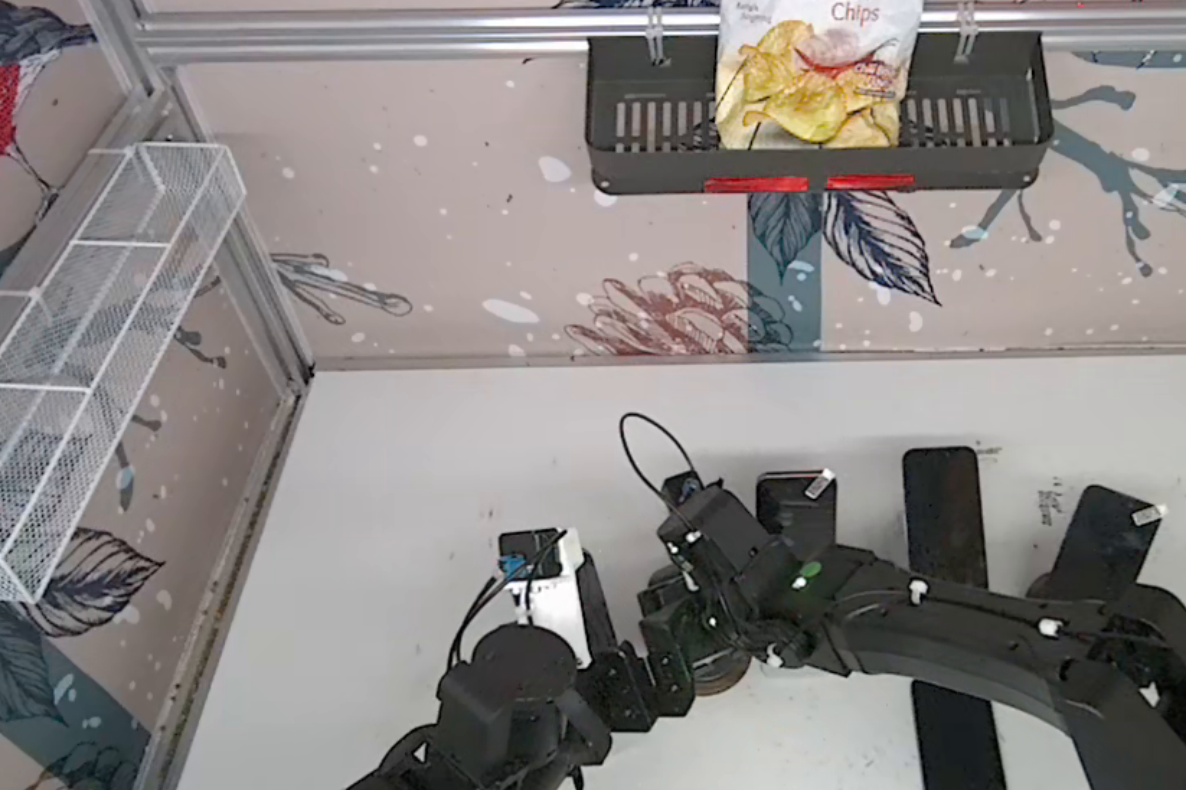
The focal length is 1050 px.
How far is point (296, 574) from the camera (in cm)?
107.3
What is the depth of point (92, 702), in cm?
91.1
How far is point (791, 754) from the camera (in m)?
0.923
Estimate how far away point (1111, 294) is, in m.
1.230
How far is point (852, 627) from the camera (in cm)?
65.9
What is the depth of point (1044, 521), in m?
1.088
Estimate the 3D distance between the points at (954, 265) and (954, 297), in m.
0.043
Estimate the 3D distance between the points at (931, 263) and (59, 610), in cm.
91.8
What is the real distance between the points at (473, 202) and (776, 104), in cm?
38.7
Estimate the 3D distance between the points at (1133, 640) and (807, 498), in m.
0.382
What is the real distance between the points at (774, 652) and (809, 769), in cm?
25.9
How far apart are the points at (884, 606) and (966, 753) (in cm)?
34.5
